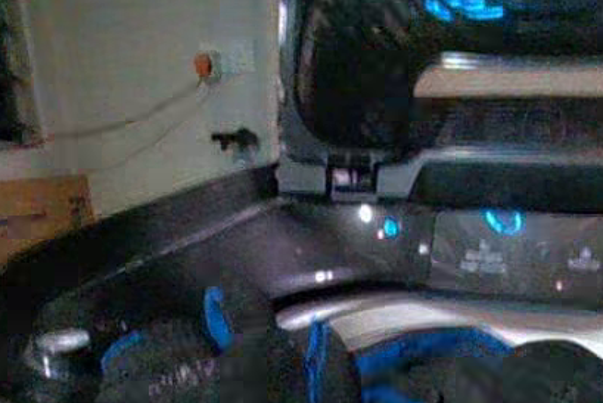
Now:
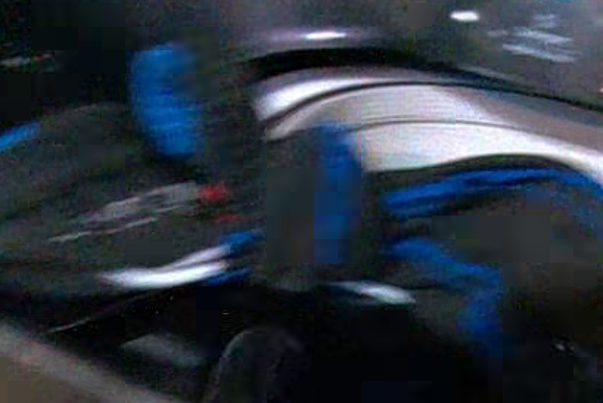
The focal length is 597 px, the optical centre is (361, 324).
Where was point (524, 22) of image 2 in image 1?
[473, 250]
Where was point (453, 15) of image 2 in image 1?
[421, 251]
